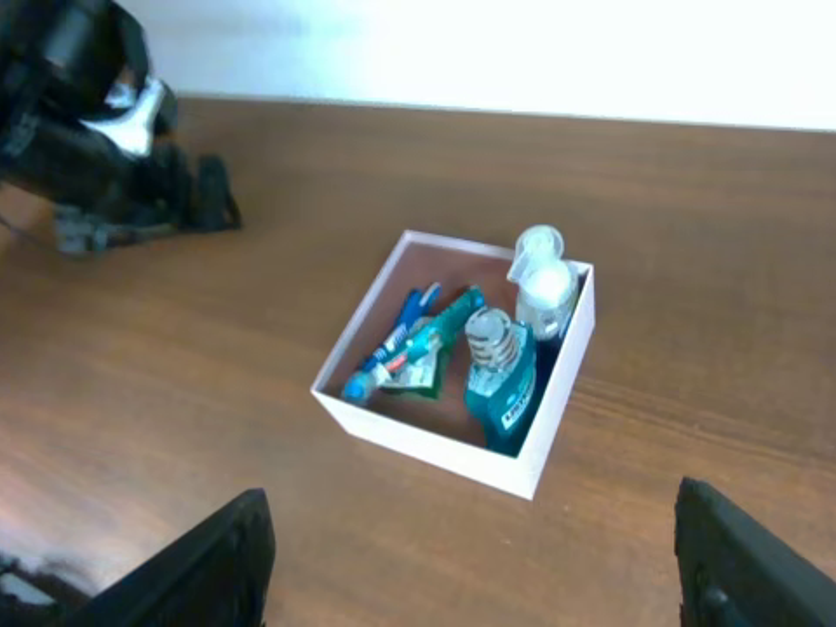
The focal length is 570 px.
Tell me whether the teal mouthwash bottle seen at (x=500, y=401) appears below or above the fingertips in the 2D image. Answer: above
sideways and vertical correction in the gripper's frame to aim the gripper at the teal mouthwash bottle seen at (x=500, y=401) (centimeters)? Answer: right 3.4 centimeters, then down 16.0 centimeters
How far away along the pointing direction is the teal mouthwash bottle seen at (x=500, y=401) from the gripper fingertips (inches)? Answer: 10.9 inches
